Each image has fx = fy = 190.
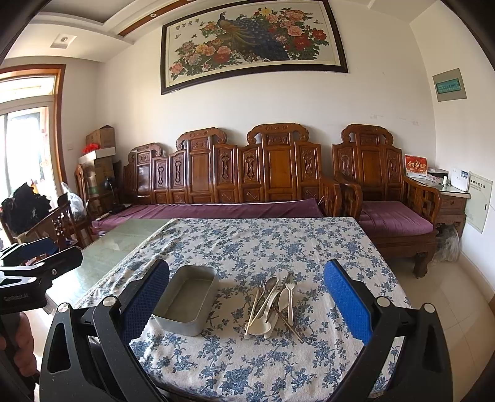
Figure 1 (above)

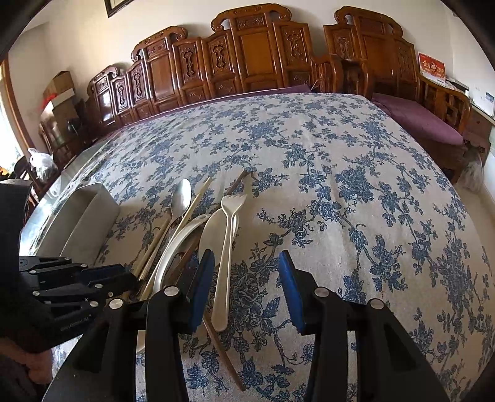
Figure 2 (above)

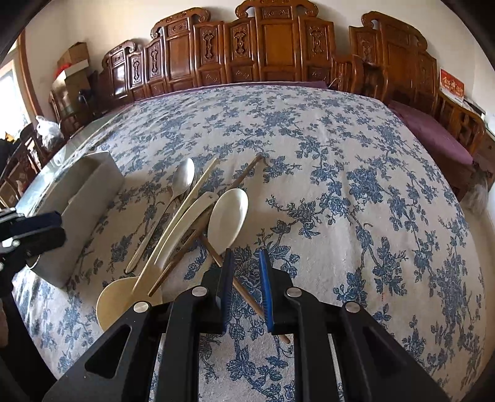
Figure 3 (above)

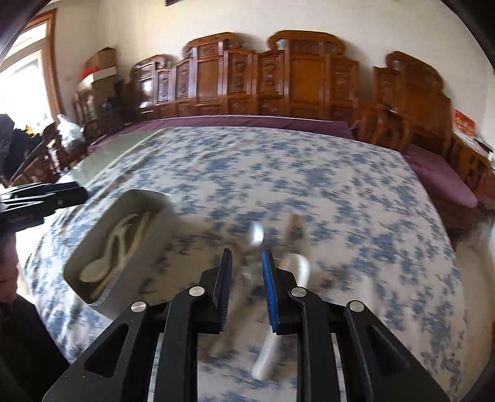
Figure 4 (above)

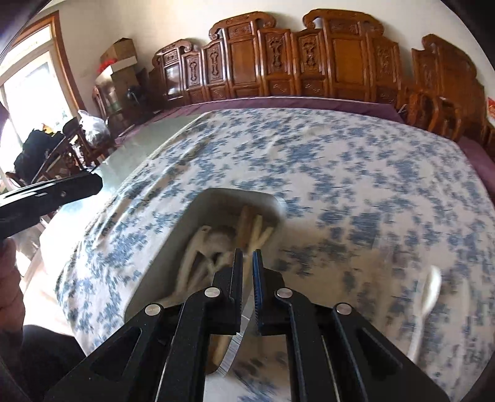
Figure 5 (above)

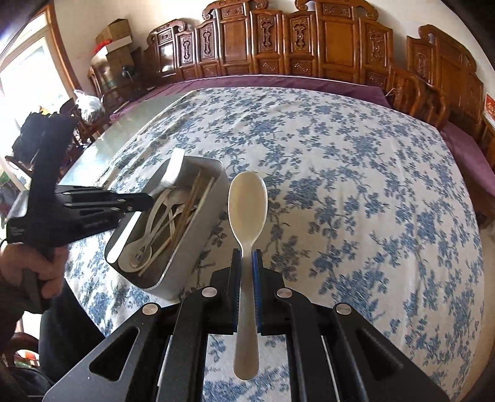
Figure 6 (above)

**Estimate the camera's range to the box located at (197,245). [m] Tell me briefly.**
Approximately 0.24 meters.

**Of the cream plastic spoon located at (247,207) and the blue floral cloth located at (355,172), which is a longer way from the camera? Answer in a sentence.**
It would be the blue floral cloth.

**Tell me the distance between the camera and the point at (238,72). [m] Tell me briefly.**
Depth: 1.12 meters.

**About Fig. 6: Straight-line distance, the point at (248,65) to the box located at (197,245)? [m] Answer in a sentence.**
They're about 1.33 meters apart.

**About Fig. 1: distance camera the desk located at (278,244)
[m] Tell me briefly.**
Close to 0.71 meters.

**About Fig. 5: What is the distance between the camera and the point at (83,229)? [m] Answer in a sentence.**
That's 0.35 meters.

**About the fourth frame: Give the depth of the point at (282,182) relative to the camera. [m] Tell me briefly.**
0.38 meters.

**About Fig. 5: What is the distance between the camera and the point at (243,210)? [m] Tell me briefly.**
Roughly 0.25 meters.

